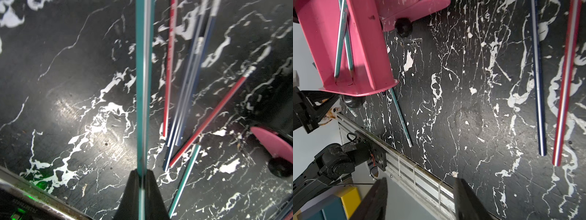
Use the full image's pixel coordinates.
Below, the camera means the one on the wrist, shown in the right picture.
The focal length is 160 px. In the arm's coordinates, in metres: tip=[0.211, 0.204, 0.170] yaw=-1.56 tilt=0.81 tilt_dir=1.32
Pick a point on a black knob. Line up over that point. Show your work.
Black knob: pixel (403, 26)
Going straight down, the gripper lands at: (509, 114)
Gap right in the picture ≈ -0.163 m
Gap up in the picture ≈ 0.110 m
Picture right, in the arm's axes = (cos(yaw), sin(yaw)) = (cos(-1.56), sin(-1.56)) = (0.011, -1.000)
Picture up, in the arm's axes = (-sin(yaw), cos(yaw)) = (1.000, 0.011)
Move = gap right * picture right + gap up * picture up = -0.163 * (0.011, -1.000) + 0.110 * (1.000, 0.011) = (0.108, 0.164) m
Target = tip + move = (0.211, 0.204) + (0.108, 0.164) = (0.319, 0.368) m
Distance to move = sqrt(0.108^2 + 0.164^2) = 0.196 m
Already lined up (within 0.02 m)? 0.196 >= 0.02, so no
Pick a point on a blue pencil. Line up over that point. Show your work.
Blue pencil: pixel (538, 72)
Going straight down, the gripper lands at: (509, 114)
Gap right in the picture ≈ 0.023 m
Gap up in the picture ≈ 0.054 m
Picture right, in the arm's axes = (cos(yaw), sin(yaw)) = (cos(-1.56), sin(-1.56)) = (0.011, -1.000)
Picture up, in the arm's axes = (-sin(yaw), cos(yaw)) = (1.000, 0.011)
Move = gap right * picture right + gap up * picture up = 0.023 * (0.011, -1.000) + 0.054 * (1.000, 0.011) = (0.054, -0.022) m
Target = tip + move = (0.211, 0.204) + (0.054, -0.022) = (0.265, 0.182) m
Distance to move = sqrt(0.054^2 + (-0.022)^2) = 0.058 m
Already lined up (within 0.02 m)? 0.058 >= 0.02, so no
